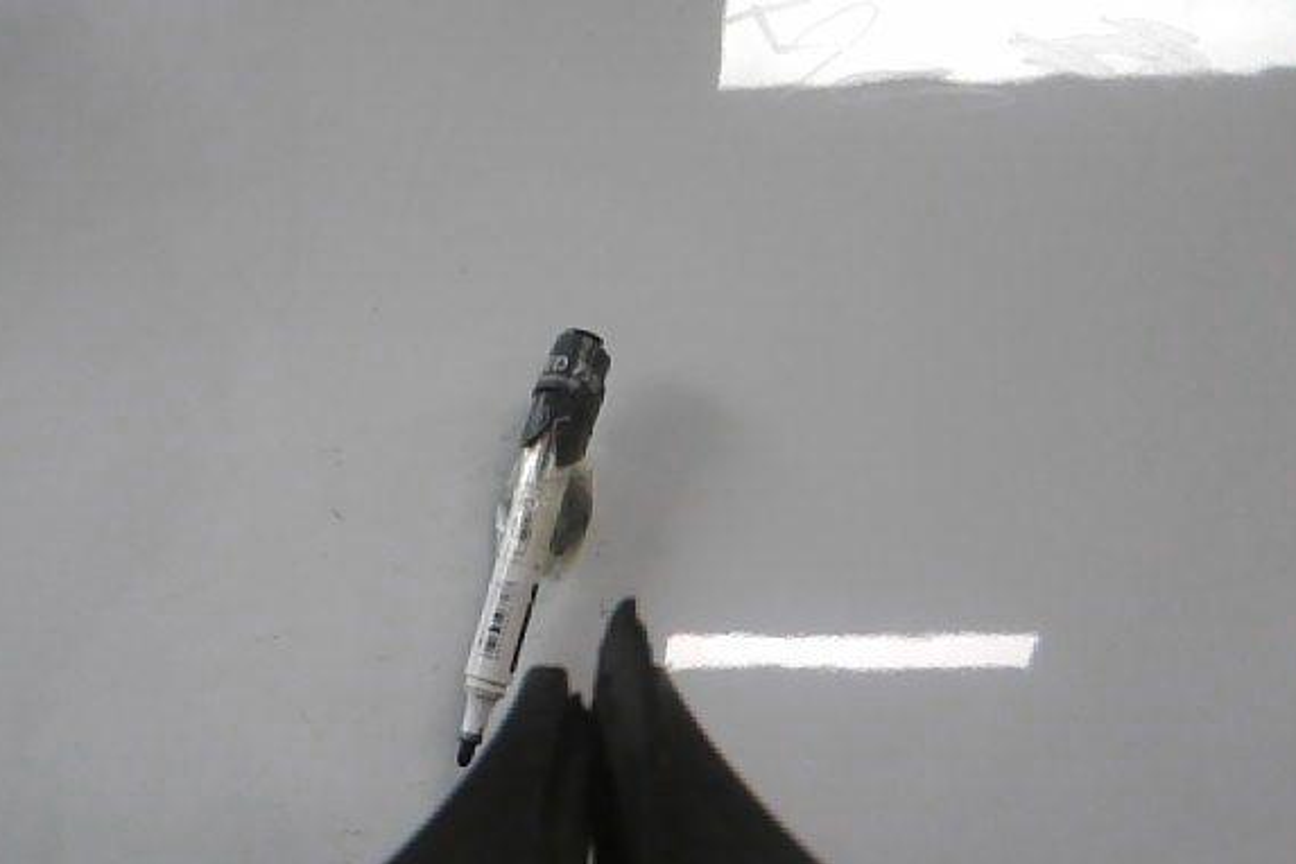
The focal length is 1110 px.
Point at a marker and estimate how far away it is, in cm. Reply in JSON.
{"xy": [528, 555], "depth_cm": 34.1}
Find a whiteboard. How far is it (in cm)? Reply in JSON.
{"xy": [173, 408], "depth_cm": 37.4}
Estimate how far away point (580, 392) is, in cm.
34.4
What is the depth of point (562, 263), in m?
0.385
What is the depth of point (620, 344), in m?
0.379
